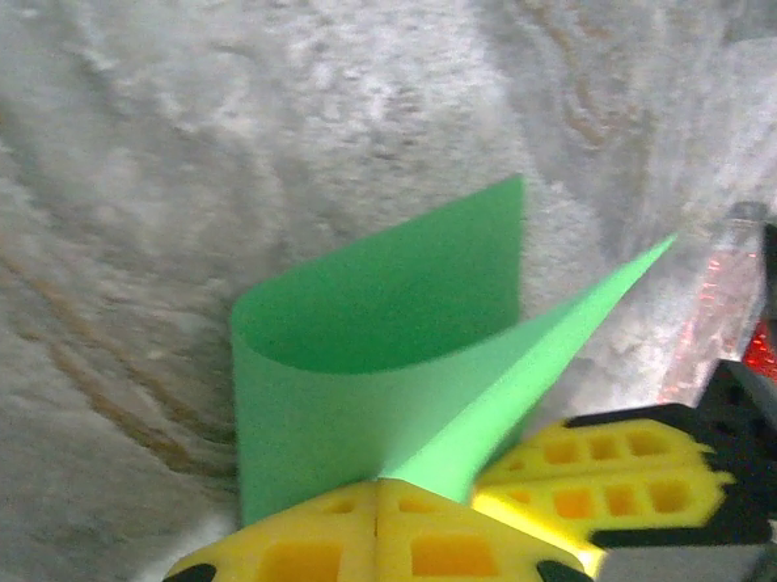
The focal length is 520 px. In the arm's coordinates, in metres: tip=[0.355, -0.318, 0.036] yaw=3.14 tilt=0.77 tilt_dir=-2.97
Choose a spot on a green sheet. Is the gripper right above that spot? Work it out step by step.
Green sheet: at (385, 357)
Spot straight below the gripper: (309, 464)
Error right in the image ≈ 0.019 m
Error up in the image ≈ 0.018 m
Image right, in the arm's axes = (cos(yaw), sin(yaw)) = (cos(3.14), sin(3.14)) = (-1.000, 0.002)
Image up, in the arm's axes = (-sin(yaw), cos(yaw)) = (-0.002, -1.000)
Move = error right × image right + error up × image up = 0.019 × (-1.000, 0.002) + 0.018 × (-0.002, -1.000) = (-0.019, -0.018) m
Target = tip + move = (0.355, -0.318) + (-0.019, -0.018) = (0.336, -0.336) m
Distance to move = √((-0.019)² + (-0.018)²) = 0.026 m
Lined up (within 0.02 m)? 0.026 ≥ 0.02, so no
